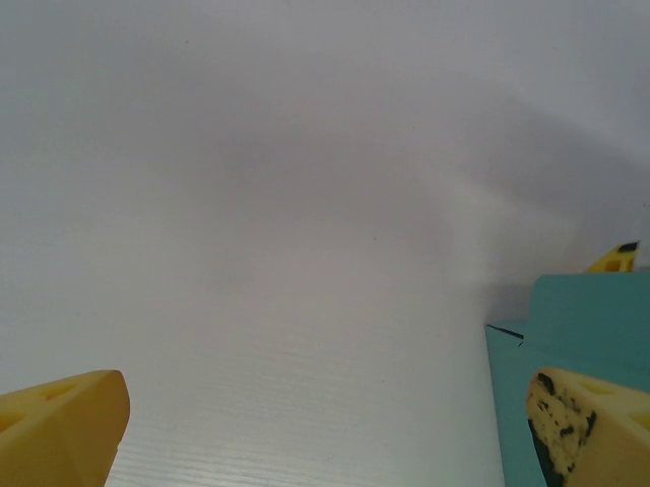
[request] Give me the direct distance from pixel (557, 176) to pixel (240, 389). Answer in mm. Format: JSON
[reply] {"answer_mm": 250}
[request] What distance is there between pixel (317, 119) and pixel (623, 188) (mm)? Format: JSON
[reply] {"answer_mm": 232}
[request] Looking at this photo, what's the depth of pixel (317, 119) (mm)? Format: JSON
[reply] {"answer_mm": 238}
